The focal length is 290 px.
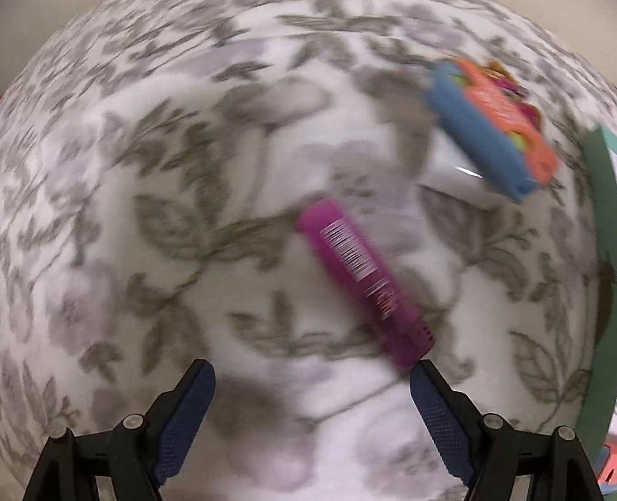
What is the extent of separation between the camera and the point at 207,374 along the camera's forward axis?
101 mm

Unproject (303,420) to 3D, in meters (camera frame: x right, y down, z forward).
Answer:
(-0.002, 0.071, 0.105)

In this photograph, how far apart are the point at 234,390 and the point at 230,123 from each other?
0.135 meters

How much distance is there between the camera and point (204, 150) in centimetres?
14.0

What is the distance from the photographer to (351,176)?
5.19 inches

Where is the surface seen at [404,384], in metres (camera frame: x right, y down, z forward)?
(0.041, 0.056, 0.107)

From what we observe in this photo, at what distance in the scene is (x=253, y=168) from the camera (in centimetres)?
13.6

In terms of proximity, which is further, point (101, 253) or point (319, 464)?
point (101, 253)

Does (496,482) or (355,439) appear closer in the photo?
(496,482)

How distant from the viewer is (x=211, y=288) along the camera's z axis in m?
0.121

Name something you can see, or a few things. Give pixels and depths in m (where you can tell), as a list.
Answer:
- magenta lighter (366, 288): 0.110 m
- blue-and-orange toy (490, 129)

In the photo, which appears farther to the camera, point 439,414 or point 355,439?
point 355,439

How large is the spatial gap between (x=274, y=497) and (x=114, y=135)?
23.0cm

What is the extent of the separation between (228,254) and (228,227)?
0.013 metres

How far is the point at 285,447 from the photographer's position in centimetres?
10.2

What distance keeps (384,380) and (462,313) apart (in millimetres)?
46

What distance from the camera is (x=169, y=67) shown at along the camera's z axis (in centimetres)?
16.4

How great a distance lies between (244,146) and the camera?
0.139m
